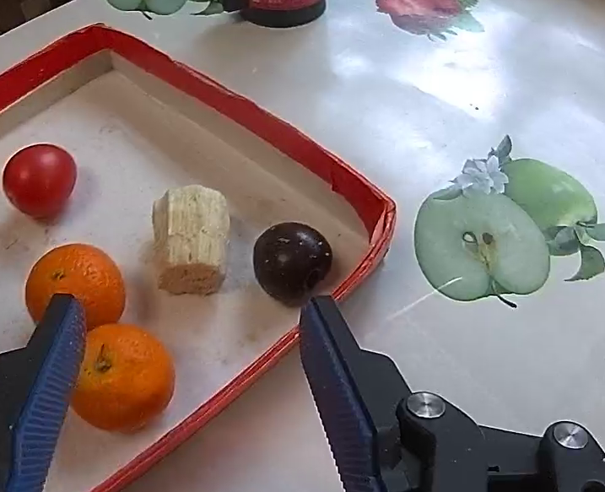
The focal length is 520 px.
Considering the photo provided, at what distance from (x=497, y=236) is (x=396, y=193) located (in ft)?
0.157

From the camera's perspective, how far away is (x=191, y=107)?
9.40 inches

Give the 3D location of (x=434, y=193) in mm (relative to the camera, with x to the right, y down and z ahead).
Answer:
(58, -21, 220)

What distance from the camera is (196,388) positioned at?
6.70 inches

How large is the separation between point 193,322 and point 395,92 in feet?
0.514

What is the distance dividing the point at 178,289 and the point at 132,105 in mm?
120

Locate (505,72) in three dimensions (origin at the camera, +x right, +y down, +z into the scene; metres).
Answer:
(0.118, -0.091, 0.267)

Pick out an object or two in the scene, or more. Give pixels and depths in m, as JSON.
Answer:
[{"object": "glossy fruit-print tablecloth", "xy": [556, 65], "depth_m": 0.272}, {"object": "pale cut cob-like chunk", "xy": [191, 238], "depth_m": 0.175}, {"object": "larger red tomato", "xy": [39, 179], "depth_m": 0.195}, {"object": "dark purple round fruit", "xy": [292, 263], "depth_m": 0.178}]

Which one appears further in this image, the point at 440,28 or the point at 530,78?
the point at 440,28

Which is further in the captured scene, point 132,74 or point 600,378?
point 132,74

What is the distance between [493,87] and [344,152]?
9.8cm

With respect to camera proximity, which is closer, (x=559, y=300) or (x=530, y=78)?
(x=559, y=300)

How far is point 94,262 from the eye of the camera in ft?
0.542

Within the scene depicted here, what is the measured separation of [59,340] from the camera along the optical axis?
0.098 metres

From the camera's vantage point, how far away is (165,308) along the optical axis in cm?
18.7

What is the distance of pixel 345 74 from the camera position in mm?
270

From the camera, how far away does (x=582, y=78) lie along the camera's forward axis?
26.5 cm

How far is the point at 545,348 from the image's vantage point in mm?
177
